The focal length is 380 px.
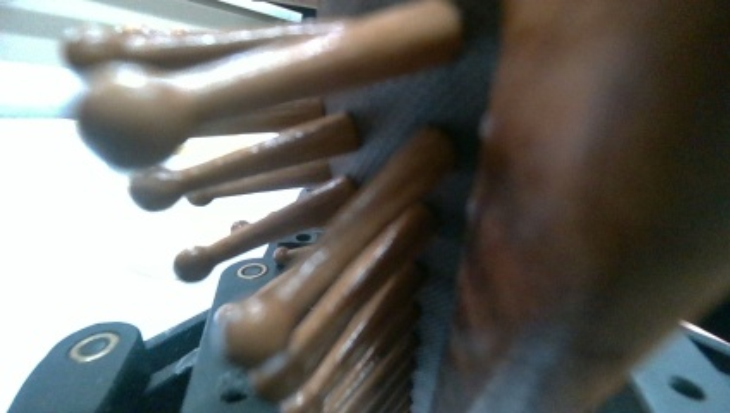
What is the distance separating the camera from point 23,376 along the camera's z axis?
0.193m

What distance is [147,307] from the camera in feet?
0.825

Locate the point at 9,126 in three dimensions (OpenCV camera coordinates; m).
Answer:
(-0.359, -0.081, 0.375)

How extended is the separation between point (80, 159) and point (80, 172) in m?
0.024

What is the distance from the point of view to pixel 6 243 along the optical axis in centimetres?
25.1

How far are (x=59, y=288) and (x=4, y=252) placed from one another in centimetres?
4.8

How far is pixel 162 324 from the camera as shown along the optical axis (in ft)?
0.805

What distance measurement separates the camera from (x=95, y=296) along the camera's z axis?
244 mm

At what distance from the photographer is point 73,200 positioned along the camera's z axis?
1.001 ft

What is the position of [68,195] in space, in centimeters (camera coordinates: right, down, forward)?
(-24.7, -0.9, 30.8)

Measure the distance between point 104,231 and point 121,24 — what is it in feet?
4.385

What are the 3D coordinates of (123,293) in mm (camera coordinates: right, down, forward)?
(-165, 59, 253)

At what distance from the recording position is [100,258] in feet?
0.882

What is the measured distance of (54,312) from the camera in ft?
0.740

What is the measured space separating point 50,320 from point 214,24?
1.526 metres

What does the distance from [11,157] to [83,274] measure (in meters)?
0.159

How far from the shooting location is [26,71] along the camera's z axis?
1.190 m
